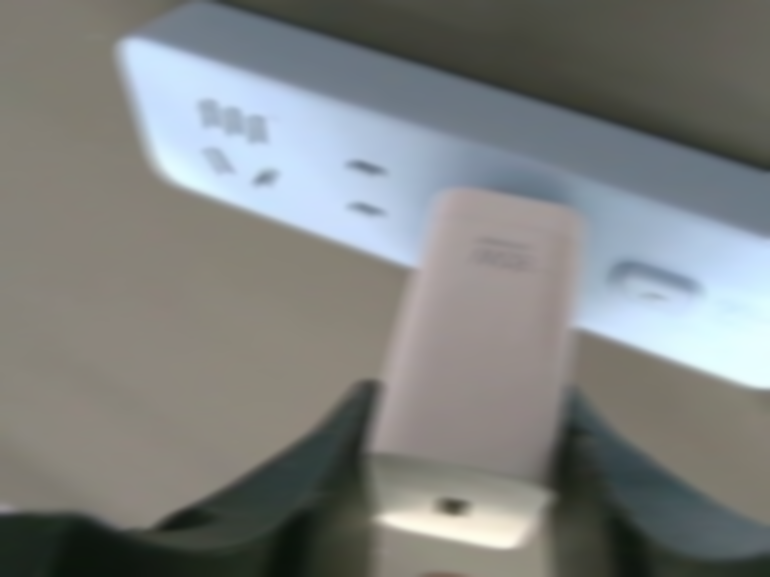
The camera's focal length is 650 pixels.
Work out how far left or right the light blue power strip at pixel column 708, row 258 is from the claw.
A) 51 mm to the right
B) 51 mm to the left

A

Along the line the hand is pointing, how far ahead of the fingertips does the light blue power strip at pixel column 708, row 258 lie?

12 mm.

